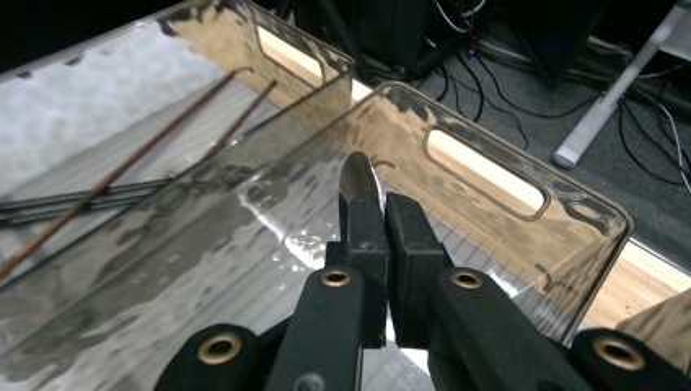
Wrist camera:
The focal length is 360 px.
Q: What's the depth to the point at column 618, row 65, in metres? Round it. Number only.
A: 1.4
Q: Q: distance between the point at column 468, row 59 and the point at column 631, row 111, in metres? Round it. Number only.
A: 0.6
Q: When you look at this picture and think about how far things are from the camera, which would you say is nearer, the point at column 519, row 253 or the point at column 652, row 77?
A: point at column 519, row 253
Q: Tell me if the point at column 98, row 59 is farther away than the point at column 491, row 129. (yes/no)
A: No
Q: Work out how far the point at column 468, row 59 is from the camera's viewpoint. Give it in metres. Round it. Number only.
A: 1.5
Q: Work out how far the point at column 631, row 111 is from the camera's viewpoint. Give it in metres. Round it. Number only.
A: 1.3
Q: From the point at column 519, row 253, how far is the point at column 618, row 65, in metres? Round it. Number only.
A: 1.6
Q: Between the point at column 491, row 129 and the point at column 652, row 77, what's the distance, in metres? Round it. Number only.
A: 0.7
